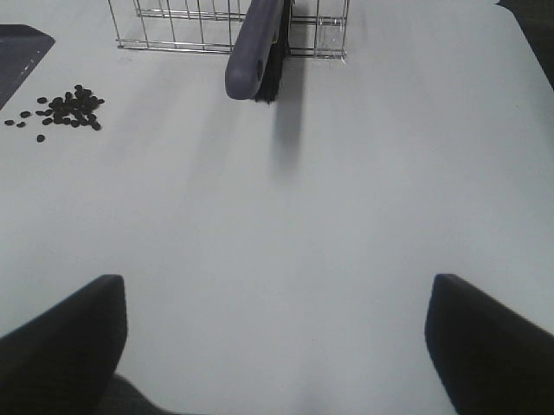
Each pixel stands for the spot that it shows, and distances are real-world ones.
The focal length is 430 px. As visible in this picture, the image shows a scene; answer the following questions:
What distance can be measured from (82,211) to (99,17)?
0.342 metres

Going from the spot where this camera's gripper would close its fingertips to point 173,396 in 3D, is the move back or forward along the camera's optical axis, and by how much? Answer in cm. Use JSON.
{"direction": "forward", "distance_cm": 19.0}

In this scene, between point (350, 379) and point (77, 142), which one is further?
point (77, 142)

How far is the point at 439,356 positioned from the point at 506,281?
300mm

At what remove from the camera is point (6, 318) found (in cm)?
34.3

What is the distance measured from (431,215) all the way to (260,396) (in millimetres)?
225

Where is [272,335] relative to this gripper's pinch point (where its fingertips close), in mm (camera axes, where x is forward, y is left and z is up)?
(218, 4, -81)

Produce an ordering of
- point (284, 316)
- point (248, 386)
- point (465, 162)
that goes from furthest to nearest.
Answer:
1. point (465, 162)
2. point (284, 316)
3. point (248, 386)

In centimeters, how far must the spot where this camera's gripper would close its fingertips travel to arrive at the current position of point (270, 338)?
23.1

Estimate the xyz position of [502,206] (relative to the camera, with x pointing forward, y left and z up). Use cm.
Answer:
(42.2, -21.7, -1.3)

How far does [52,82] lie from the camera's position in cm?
52.2

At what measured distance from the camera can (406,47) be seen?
58.5cm

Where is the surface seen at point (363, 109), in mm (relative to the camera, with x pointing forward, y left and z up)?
(505, -101, 97)

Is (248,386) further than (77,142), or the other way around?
(77,142)

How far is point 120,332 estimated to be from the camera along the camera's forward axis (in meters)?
0.116

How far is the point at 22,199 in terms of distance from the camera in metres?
0.414

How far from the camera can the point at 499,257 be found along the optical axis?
1.267ft

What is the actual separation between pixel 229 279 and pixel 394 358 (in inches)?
5.64

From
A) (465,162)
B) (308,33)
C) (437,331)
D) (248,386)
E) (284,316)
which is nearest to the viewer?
(437,331)

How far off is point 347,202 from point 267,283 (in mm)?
115

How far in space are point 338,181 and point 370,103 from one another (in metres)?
0.132

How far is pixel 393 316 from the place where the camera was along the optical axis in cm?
35.0

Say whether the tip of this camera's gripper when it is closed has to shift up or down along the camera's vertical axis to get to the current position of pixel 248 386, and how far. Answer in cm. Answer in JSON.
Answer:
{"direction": "down", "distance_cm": 10.9}

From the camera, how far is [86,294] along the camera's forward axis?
0.331ft

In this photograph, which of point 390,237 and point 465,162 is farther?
point 465,162

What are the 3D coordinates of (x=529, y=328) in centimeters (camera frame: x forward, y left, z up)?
(8.9, -5.1, -2.8)

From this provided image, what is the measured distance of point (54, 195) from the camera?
16.43 inches
